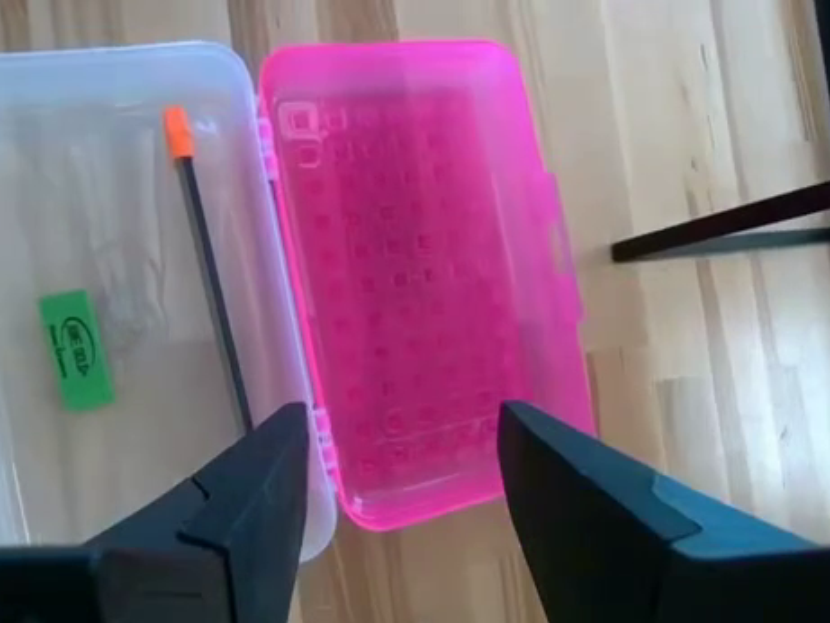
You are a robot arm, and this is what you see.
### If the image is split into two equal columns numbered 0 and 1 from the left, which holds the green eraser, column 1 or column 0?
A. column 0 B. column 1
A.

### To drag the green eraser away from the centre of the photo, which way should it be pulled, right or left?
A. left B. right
A.

